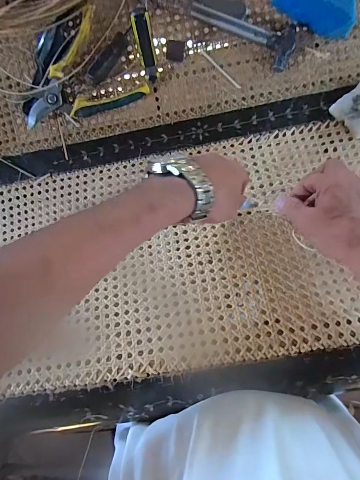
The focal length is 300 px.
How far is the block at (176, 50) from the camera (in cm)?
44.4
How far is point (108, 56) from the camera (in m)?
0.427
